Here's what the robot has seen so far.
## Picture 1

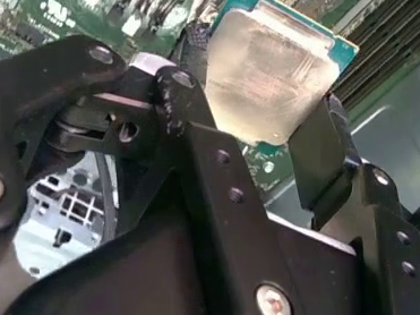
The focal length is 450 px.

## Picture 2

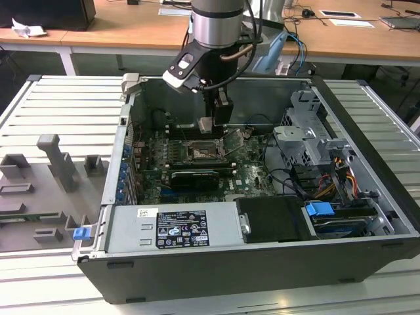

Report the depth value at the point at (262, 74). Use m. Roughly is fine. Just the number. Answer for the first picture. 0.14
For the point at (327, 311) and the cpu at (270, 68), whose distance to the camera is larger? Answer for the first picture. cpu at (270, 68)
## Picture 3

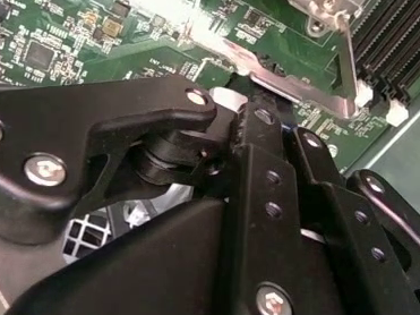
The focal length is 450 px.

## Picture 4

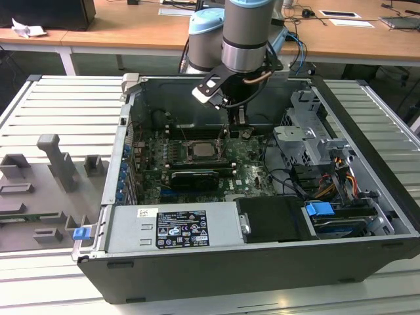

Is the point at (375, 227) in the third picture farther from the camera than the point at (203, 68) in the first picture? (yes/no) No.
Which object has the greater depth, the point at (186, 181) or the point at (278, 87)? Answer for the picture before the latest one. point at (278, 87)
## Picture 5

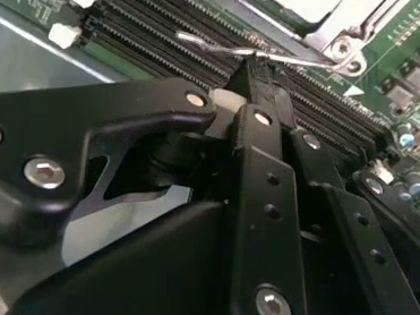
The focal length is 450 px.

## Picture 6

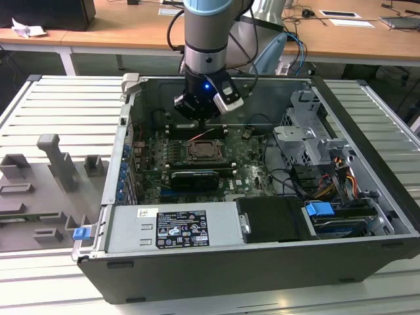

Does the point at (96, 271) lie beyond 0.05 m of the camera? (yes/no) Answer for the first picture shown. Yes.
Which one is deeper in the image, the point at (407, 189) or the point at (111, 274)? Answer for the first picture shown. point at (407, 189)
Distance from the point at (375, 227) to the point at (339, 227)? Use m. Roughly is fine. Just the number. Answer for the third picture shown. 0.01
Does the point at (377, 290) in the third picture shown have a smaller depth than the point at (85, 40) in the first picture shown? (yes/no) Yes.
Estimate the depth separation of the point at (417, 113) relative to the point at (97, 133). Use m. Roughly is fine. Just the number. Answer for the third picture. 0.12
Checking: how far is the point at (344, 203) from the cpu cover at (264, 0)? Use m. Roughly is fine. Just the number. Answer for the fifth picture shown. 0.10
